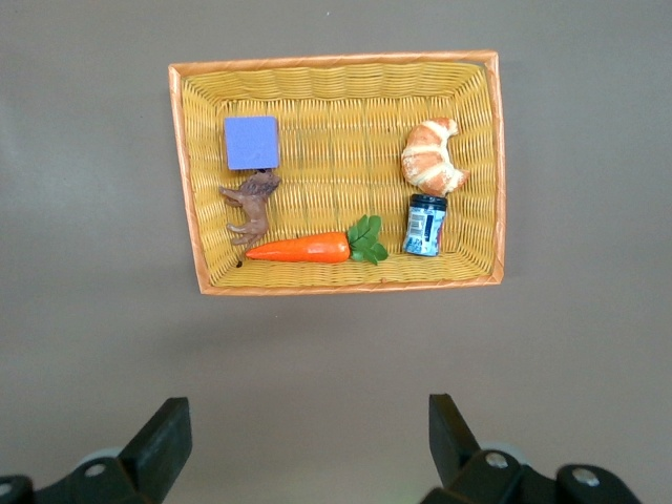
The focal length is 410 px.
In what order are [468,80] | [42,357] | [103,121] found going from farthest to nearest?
[42,357]
[103,121]
[468,80]

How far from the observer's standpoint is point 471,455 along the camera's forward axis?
11.2 cm

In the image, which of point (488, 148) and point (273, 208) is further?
point (273, 208)

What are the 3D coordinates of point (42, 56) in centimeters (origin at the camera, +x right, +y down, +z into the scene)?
(-39.1, -26.1, 53.3)

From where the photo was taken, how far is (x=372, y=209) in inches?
22.23

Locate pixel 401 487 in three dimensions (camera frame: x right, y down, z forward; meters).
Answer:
(0.099, 0.367, 0.632)

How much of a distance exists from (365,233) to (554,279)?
288mm

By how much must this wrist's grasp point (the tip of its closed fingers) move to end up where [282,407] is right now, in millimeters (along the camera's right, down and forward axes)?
(-73, 173, 446)

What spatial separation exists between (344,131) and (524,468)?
19.60 inches

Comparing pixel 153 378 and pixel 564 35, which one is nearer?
pixel 564 35

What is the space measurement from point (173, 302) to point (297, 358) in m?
0.197

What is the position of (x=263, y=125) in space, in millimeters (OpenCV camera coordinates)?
(-90, -153, 482)

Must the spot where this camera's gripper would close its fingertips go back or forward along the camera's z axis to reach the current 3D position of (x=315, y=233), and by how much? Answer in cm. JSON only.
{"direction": "forward", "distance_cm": 40.4}

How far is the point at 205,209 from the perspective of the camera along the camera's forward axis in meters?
0.519

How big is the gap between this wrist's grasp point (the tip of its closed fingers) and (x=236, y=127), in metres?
0.397

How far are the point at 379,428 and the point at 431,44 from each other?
55.3 cm

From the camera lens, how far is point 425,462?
2.054 feet

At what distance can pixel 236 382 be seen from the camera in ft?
1.983

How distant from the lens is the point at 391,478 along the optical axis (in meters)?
0.630

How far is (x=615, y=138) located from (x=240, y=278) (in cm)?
54.5

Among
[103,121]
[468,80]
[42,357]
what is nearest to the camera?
[468,80]

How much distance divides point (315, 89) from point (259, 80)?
0.233 feet

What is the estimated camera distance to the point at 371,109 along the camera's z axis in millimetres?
544

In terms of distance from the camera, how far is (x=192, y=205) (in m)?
0.500

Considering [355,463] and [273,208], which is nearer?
[273,208]

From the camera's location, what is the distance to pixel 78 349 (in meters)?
0.596

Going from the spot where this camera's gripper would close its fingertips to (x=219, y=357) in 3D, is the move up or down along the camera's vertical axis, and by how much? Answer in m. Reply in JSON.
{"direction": "down", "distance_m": 0.094}
